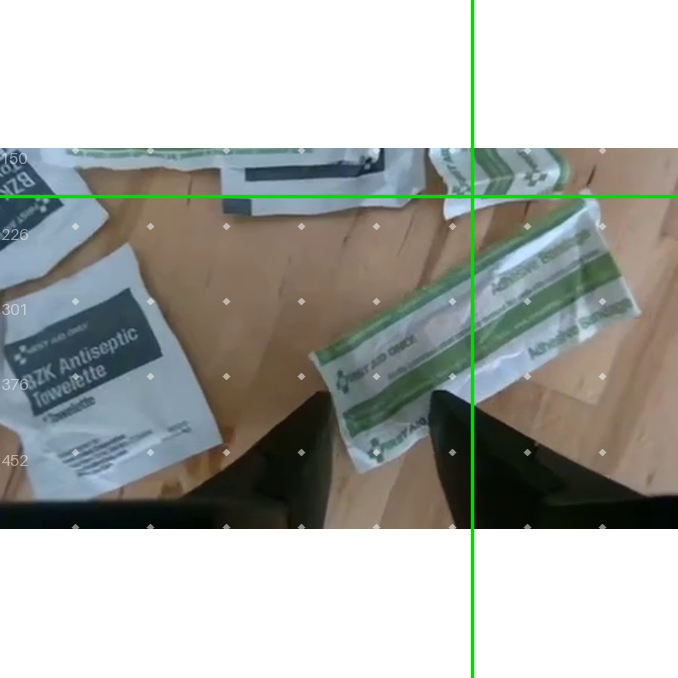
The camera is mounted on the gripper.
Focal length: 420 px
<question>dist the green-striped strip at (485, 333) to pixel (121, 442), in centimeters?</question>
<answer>8.7 centimeters</answer>
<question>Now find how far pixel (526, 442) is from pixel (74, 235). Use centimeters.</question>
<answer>10.5 centimeters</answer>
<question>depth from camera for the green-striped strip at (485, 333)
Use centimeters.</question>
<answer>9.5 centimeters</answer>
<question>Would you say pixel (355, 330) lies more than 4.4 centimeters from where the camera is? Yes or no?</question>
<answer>yes</answer>
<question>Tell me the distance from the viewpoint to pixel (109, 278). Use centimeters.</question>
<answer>9.6 centimeters</answer>
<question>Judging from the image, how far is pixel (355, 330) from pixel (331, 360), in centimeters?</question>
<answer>0.9 centimeters</answer>
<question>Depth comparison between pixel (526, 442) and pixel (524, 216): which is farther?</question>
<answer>pixel (524, 216)</answer>
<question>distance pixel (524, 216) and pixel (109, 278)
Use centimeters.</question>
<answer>9.6 centimeters</answer>
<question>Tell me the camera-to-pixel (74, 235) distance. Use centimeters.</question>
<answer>9.6 centimeters</answer>
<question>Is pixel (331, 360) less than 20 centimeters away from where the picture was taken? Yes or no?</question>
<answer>yes</answer>
